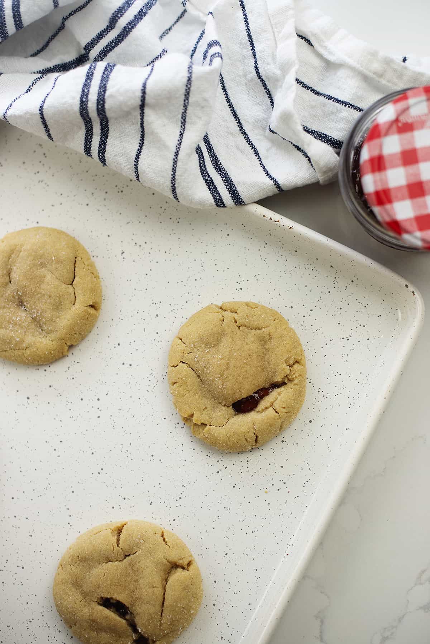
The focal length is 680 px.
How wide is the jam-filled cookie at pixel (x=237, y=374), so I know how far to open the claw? 7.8 cm
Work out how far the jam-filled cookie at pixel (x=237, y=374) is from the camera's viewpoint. 38.1 cm
